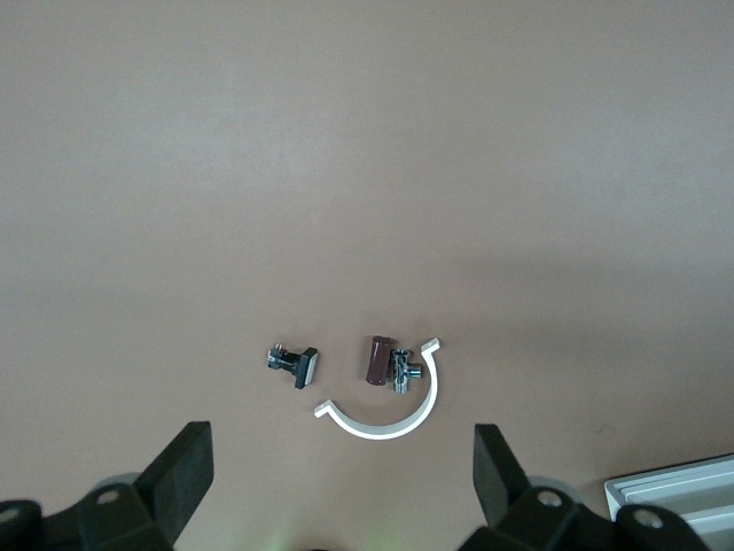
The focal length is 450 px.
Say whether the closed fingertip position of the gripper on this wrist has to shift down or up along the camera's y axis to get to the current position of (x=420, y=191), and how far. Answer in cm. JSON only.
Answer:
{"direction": "up", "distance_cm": 17.7}

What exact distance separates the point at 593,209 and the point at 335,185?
0.33m

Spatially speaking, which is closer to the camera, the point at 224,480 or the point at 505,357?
the point at 505,357

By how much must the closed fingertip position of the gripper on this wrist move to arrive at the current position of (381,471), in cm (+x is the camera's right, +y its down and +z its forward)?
(2.6, 21.7, 48.5)

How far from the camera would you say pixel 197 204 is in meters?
0.59

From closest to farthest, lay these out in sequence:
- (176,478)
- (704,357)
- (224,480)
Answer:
(176,478) → (704,357) → (224,480)

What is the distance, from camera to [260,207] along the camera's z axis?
23.04 inches

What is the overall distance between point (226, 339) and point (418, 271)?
282mm

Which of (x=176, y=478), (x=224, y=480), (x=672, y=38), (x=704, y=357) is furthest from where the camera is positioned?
(x=224, y=480)

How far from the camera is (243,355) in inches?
24.59

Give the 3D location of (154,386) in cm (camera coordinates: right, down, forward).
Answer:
(-31.3, 15.3, 63.9)

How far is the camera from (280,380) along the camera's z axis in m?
0.63

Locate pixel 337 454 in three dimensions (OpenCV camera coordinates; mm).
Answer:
(-48, 253, 647)

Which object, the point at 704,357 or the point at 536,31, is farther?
the point at 704,357

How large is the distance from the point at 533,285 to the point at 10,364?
0.75 metres

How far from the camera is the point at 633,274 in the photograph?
58.2 cm

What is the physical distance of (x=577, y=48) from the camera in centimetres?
53.4

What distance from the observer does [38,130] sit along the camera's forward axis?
1.895 ft

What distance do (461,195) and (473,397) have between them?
0.916 feet

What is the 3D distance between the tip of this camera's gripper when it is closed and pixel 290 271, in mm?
452

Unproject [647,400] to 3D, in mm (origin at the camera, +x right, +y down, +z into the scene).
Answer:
(385, 166, 614)

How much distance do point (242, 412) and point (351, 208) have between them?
332mm

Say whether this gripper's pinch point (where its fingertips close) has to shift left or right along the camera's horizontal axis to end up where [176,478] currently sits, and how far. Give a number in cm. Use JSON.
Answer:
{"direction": "left", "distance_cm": 4.4}

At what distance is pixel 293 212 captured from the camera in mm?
585

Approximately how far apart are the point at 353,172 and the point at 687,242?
0.44m

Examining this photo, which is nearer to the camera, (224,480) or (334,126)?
(334,126)

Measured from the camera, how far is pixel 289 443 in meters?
0.65
